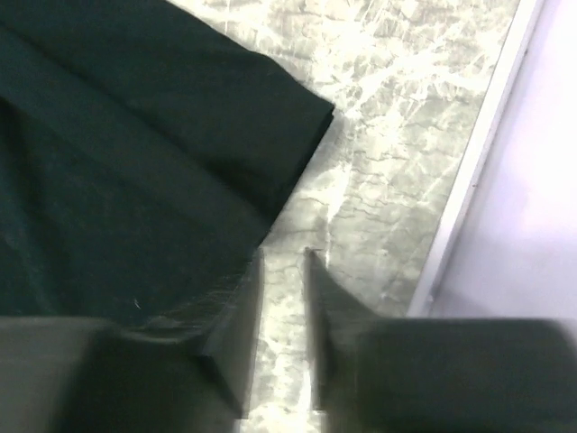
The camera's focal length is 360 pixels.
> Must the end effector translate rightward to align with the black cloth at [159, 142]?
no
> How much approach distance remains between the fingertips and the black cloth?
roughly 5.7 cm
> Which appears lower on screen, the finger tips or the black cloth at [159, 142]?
the finger tips
